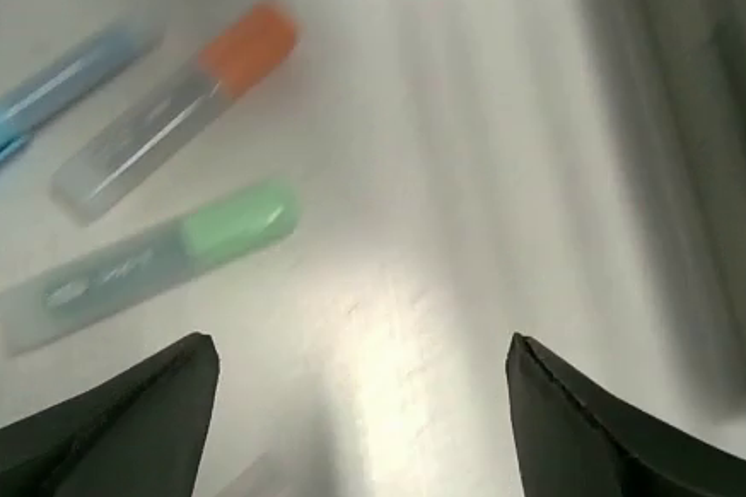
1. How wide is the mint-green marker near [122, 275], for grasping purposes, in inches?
0.9 inches wide.
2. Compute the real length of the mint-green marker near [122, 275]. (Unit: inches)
close to 4.8 inches
